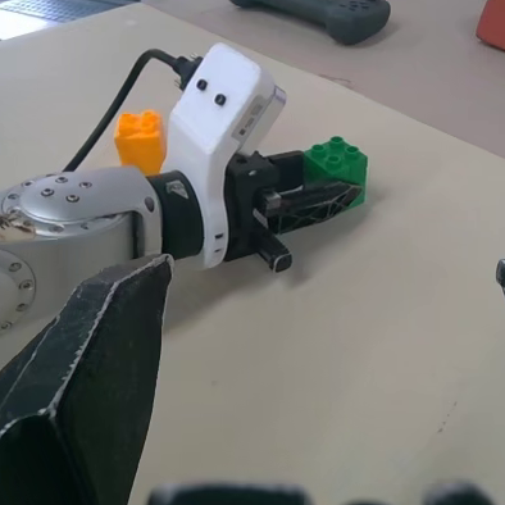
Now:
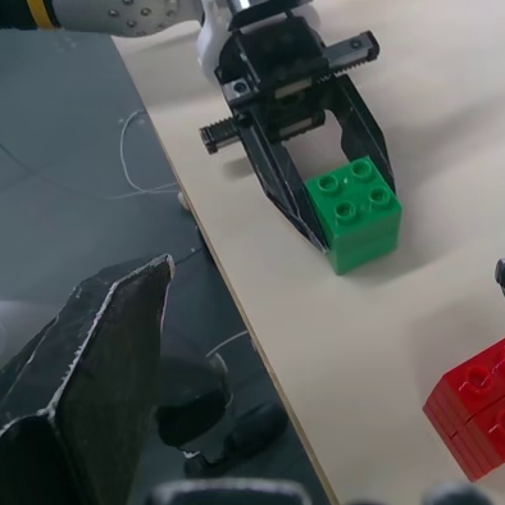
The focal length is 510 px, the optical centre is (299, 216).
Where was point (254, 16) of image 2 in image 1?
moved
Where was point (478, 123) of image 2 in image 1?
[304, 329]
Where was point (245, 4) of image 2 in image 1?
moved
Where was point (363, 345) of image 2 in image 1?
out of view
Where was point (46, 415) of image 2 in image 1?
on the gripper
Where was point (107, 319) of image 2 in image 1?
on the gripper
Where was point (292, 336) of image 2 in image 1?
out of view
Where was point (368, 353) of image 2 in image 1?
out of view
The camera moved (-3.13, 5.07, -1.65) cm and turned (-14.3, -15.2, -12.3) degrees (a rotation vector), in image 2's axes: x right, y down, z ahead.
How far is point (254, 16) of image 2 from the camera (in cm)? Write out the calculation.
Match in image 1: it moved, so can't triangulate
Depth by eye ≈ 20.7 cm
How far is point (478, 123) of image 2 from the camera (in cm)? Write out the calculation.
Match in image 1: (304, 329)
Lens distortion: small
Corrected for the turn = (304, 329) rotated by (14.3, 15.2, 12.3) degrees = (430, 215)
Shift in y = 215 - 123 = 92 px
Pixels from centre = 215 - 216 = -1 px
Depth = (focal length · move down - pixels from centre · move ahead) / shift = (510 · 5.07 - (-1) · (-1.65)) / 92 = (2585.7 - 1.65) / 92 = 2584.05 / 92 = 28.1 cm
